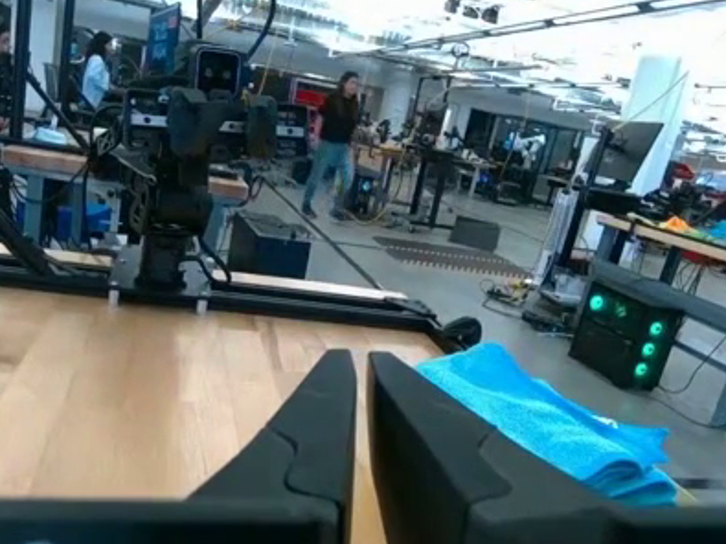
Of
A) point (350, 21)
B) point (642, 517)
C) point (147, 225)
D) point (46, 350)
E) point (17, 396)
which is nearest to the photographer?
point (642, 517)

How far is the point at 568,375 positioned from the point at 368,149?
2861 mm

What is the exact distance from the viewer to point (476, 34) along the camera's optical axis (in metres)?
5.500

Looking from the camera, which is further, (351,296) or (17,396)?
(351,296)

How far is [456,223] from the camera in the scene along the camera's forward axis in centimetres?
569.9

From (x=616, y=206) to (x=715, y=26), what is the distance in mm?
2234

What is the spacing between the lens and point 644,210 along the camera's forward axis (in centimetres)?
399.3

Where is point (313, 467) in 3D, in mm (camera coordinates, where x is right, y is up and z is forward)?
(-6, -21, 64)

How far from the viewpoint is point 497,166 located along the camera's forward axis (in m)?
5.655

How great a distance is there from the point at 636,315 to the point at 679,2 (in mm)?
3149

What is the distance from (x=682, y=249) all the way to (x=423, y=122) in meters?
2.690

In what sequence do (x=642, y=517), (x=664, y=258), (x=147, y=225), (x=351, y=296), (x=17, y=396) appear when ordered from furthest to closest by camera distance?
1. (x=664, y=258)
2. (x=351, y=296)
3. (x=147, y=225)
4. (x=17, y=396)
5. (x=642, y=517)

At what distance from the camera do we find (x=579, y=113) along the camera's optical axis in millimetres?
5721

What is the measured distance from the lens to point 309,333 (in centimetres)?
73.0

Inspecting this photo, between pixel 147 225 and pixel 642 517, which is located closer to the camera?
pixel 642 517

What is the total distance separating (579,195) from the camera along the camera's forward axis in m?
4.313

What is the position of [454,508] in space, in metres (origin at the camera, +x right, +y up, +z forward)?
(0.009, -0.025, 0.062)

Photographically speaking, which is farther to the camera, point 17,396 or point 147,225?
point 147,225

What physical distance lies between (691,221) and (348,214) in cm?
294.3

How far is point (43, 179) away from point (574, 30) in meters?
4.971

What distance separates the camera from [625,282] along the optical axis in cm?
360.0

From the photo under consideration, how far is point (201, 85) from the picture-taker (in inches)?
23.75

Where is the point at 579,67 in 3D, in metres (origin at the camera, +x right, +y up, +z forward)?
(1.907, 1.820, 5.548)
